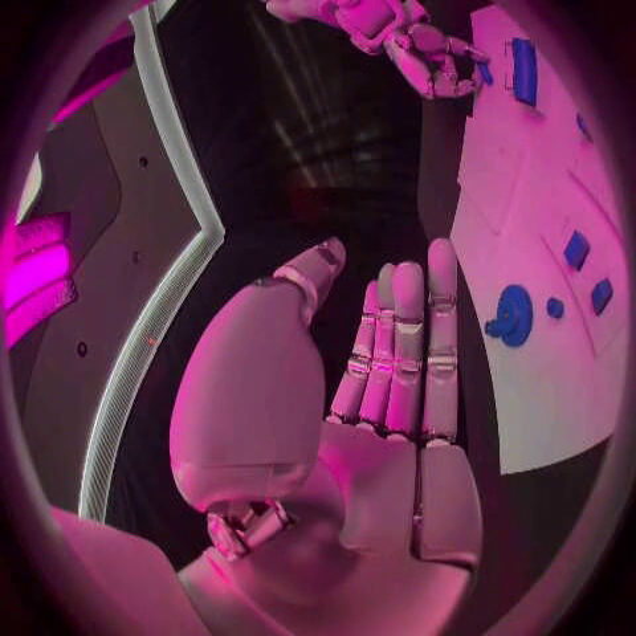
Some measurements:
Tell me how far into the scene the spot at pixel (227,292) sits, measured from the camera. (in cm)
103.8 cm
which one is more distant the spot at pixel (475,414) or the spot at pixel (183,147)
The spot at pixel (183,147)
Compare the spot at pixel (260,143) with the spot at pixel (202,294): which one is closer to the camera?
The spot at pixel (260,143)
Could you estimate how far the spot at pixel (199,233) is from the camera? (in cm)
129.0 cm
